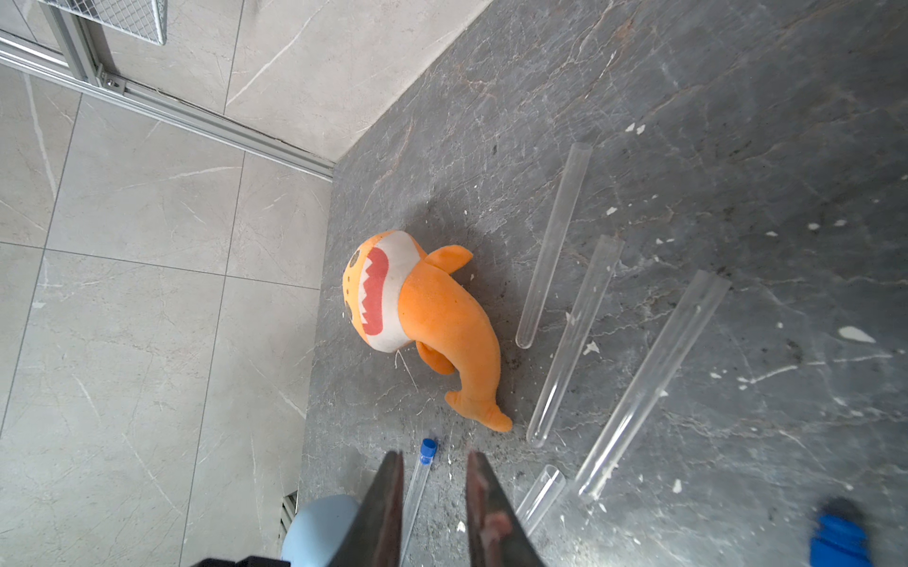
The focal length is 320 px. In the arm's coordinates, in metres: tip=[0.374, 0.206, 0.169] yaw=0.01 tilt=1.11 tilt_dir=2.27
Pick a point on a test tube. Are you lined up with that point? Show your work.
Test tube: pixel (581, 150)
Spot straight below the gripper: (645, 429)
Offset right in the image ≈ -0.009 m
Offset up in the image ≈ 0.182 m
Image right, in the arm's axes = (cos(yaw), sin(yaw)) = (cos(0.01), sin(0.01)) = (1.000, 0.010)
Image up, in the arm's axes = (-sin(yaw), cos(yaw)) = (-0.010, 1.000)
Move = offset right * image right + offset up * image up = -0.009 * (1.000, 0.010) + 0.182 * (-0.010, 1.000) = (-0.011, 0.182) m
Goal = tip + move = (0.374, 0.206) + (-0.011, 0.182) = (0.363, 0.388) m
Length of the move = sqrt((-0.011)^2 + 0.182^2) = 0.182 m
Lined up (within 0.02 m)? 0.182 >= 0.02, so no
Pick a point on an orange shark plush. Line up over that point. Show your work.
Orange shark plush: pixel (408, 304)
Spot straight below the gripper: (645, 429)
Offset right in the image ≈ -0.149 m
Offset up in the image ≈ 0.087 m
Image right, in the arm's axes = (cos(yaw), sin(yaw)) = (cos(0.01), sin(0.01)) = (1.000, 0.010)
Image up, in the arm's axes = (-sin(yaw), cos(yaw)) = (-0.010, 1.000)
Move = offset right * image right + offset up * image up = -0.149 * (1.000, 0.010) + 0.087 * (-0.010, 1.000) = (-0.150, 0.086) m
Goal = tip + move = (0.374, 0.206) + (-0.150, 0.086) = (0.224, 0.292) m
Length of the move = sqrt((-0.150)^2 + 0.086^2) = 0.173 m
Lined up already (within 0.02 m)? 0.173 >= 0.02, so no
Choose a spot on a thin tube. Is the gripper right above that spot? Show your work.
Thin tube: pixel (606, 254)
Spot straight below the gripper: (645, 429)
Offset right in the image ≈ -0.005 m
Offset up in the image ≈ 0.103 m
Image right, in the arm's axes = (cos(yaw), sin(yaw)) = (cos(0.01), sin(0.01)) = (1.000, 0.010)
Image up, in the arm's axes = (-sin(yaw), cos(yaw)) = (-0.010, 1.000)
Move = offset right * image right + offset up * image up = -0.005 * (1.000, 0.010) + 0.103 * (-0.010, 1.000) = (-0.006, 0.103) m
Goal = tip + move = (0.374, 0.206) + (-0.006, 0.103) = (0.368, 0.309) m
Length of the move = sqrt((-0.006)^2 + 0.103^2) = 0.103 m
Lined up (within 0.02 m)? 0.103 >= 0.02, so no
